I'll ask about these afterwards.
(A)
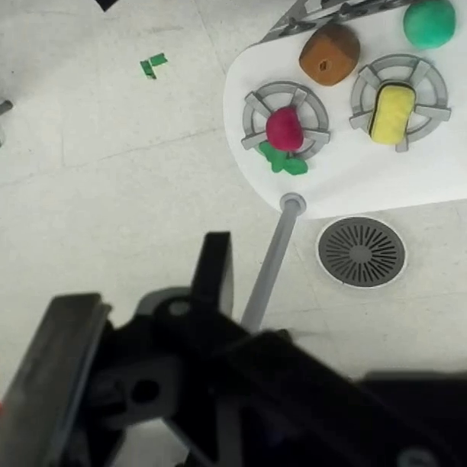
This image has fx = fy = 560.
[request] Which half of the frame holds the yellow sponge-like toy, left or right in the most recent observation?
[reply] Right.
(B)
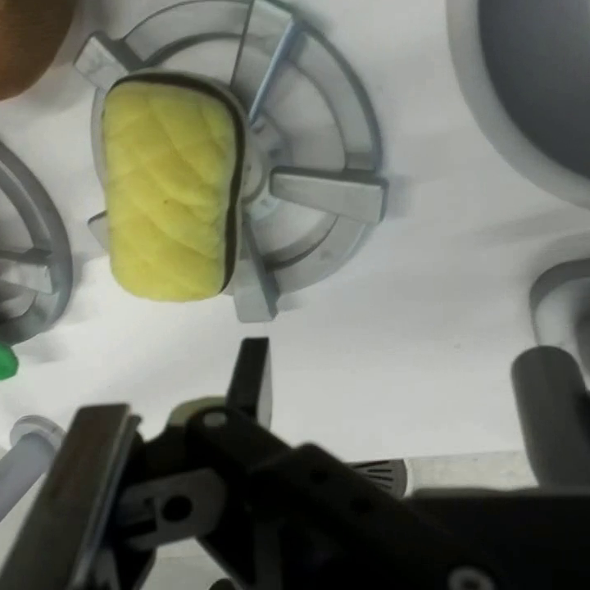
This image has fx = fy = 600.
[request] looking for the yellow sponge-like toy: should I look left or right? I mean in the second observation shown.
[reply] Left.
